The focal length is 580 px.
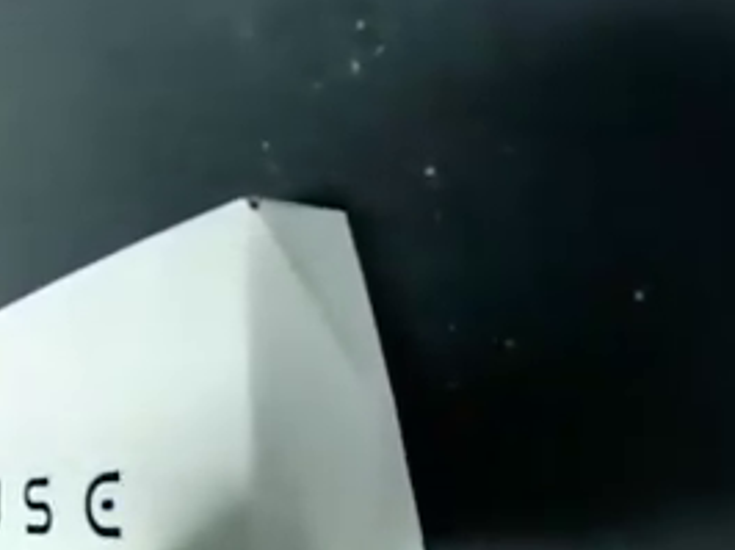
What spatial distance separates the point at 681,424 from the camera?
12.3 centimetres

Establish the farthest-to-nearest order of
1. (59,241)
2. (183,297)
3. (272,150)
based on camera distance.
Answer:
(59,241)
(272,150)
(183,297)

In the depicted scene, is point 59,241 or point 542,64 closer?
point 542,64

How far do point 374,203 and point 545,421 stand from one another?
0.069 meters

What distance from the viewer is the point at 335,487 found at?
0.112 m

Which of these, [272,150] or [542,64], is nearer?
[542,64]

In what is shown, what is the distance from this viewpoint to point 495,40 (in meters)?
0.133

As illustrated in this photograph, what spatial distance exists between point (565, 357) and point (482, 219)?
38 millimetres

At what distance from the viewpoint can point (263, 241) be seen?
114 mm

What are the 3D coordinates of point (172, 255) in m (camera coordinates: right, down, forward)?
(-0.041, -0.005, 0.117)

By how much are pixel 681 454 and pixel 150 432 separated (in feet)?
0.407

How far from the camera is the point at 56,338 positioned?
0.419 feet

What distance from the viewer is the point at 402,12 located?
14.0cm

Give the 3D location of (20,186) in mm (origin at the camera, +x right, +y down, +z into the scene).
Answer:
(-135, -40, 199)

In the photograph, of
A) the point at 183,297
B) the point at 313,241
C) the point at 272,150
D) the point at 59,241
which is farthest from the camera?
the point at 59,241

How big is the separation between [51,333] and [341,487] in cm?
8.2

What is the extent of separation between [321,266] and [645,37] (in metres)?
0.098

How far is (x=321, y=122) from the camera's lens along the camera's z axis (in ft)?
0.497

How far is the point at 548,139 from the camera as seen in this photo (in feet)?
0.429

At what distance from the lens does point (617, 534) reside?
0.427 ft

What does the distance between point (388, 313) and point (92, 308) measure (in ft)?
0.242

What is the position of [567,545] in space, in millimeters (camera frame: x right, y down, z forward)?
(56, 67, 135)

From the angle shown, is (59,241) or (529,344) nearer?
(529,344)
